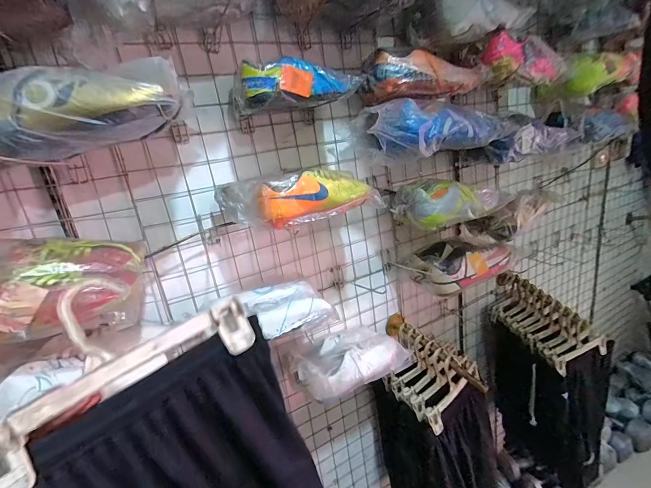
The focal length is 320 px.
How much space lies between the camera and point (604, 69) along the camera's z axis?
914 mm

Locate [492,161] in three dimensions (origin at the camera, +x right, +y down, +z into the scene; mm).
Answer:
(440, -217, 835)

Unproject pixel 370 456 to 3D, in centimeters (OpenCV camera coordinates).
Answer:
(14.4, 68.0, 101.3)

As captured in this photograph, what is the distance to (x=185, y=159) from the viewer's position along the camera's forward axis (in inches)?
24.27

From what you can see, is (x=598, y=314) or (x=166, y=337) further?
(x=598, y=314)

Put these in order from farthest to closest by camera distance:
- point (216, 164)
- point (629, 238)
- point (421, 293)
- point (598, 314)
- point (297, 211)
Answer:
point (598, 314), point (629, 238), point (421, 293), point (216, 164), point (297, 211)

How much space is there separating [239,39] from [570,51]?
1107 millimetres

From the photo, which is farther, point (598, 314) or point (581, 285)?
point (598, 314)

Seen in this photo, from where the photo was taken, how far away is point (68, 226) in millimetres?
548

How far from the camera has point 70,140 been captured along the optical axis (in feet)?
1.321

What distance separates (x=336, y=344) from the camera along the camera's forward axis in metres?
0.758

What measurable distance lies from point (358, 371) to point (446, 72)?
0.659 meters

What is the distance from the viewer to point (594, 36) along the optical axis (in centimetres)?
99.5

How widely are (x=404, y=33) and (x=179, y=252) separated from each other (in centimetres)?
70.7

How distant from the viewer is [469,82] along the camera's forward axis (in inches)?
25.63

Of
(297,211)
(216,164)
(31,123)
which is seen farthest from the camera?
(216,164)

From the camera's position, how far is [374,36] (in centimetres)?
74.1

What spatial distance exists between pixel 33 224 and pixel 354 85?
597 mm

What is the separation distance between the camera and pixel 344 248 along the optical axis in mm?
831

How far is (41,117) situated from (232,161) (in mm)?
318

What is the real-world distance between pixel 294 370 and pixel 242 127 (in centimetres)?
53.1

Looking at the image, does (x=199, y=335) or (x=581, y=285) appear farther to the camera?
(x=581, y=285)

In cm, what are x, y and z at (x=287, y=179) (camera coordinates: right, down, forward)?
(-6.8, -11.5, 56.1)
